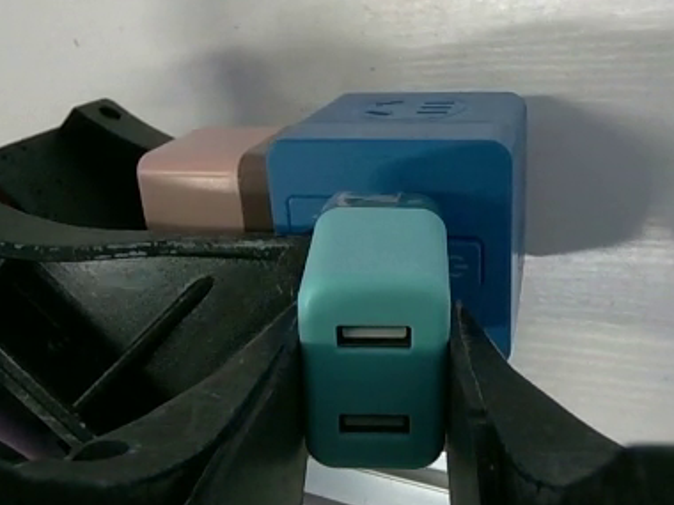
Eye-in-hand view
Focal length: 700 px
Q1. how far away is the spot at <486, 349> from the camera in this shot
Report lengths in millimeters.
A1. 115 millimeters.

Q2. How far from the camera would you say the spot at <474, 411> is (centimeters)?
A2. 9.0 centimeters.

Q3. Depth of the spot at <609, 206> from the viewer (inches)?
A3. 8.2 inches.

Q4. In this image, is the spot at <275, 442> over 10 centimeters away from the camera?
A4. No.

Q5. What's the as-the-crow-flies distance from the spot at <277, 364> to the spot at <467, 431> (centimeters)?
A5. 3.6 centimeters.

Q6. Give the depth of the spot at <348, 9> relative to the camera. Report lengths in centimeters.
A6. 24.7 centimeters.

